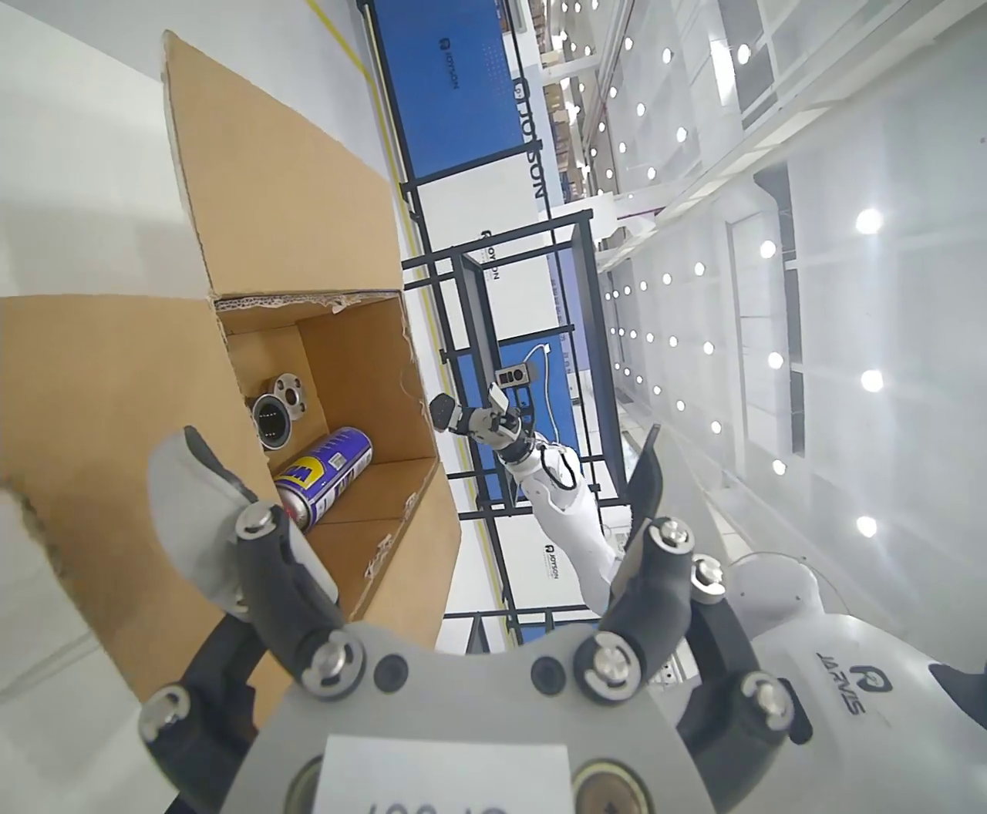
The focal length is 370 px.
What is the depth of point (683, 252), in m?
5.03
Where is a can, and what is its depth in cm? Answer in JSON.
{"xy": [310, 484], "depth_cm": 37.9}
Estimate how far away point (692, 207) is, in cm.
460.0
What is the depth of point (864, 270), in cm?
297.5
